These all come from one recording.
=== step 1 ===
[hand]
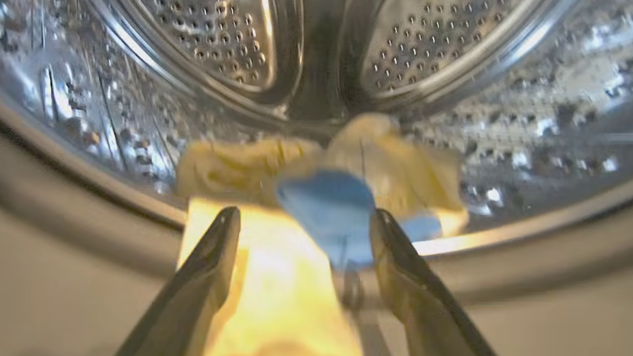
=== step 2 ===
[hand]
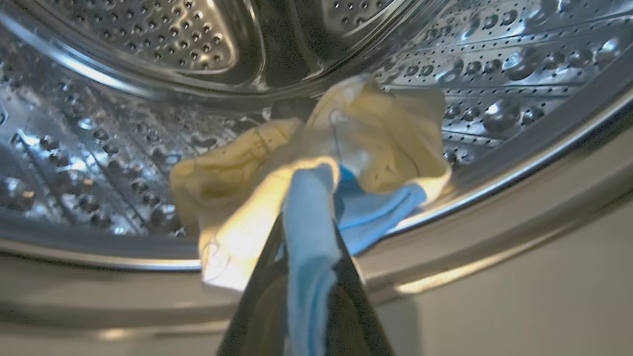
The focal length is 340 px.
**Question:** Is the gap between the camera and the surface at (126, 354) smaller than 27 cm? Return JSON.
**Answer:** {"result": true}

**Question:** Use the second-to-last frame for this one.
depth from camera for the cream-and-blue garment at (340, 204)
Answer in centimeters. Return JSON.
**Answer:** {"result_cm": 14}

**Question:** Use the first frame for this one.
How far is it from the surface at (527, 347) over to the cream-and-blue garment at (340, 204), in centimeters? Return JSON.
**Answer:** {"result_cm": 8}

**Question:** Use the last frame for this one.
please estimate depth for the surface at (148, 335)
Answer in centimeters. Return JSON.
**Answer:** {"result_cm": 12}

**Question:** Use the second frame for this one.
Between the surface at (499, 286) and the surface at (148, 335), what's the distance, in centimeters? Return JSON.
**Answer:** {"result_cm": 13}

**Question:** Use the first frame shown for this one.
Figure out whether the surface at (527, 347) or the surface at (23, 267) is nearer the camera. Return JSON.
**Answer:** {"result": "surface at (23, 267)"}

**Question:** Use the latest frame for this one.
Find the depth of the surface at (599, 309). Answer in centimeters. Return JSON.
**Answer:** {"result_cm": 10}

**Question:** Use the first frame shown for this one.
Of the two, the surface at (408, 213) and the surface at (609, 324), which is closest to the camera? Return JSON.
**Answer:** {"result": "surface at (609, 324)"}

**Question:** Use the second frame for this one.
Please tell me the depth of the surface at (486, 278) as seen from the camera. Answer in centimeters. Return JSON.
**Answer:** {"result_cm": 13}

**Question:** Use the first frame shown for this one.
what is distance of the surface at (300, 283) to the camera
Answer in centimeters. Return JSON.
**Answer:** {"result_cm": 11}

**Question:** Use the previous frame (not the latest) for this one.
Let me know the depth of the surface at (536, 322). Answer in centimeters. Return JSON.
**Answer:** {"result_cm": 11}

